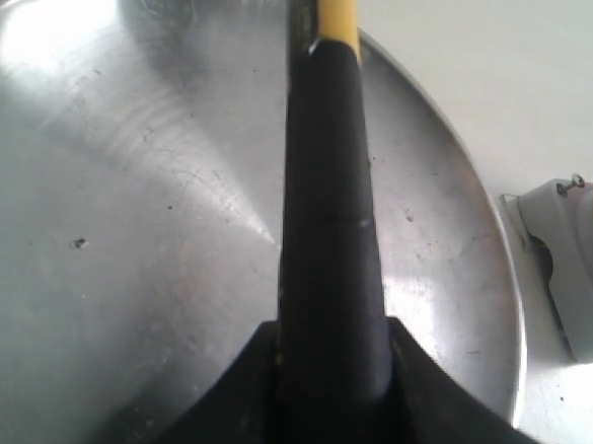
Left of the end effector or right of it, where's the plate located at (152, 253)? left
How much reach is still needed along the approach axis to get level with the plate located at (152, 253) (millimeters)? Leave out the unit. 29
Euclidean distance, fingertips → the handle located at (330, 232) (millimeters)? Leave out the unit. 40
As viewed from the wrist camera, by how much is the plate located at (152, 253) above or below the gripper's line (millimeters)? Leave out the unit. Count up as positive. +13
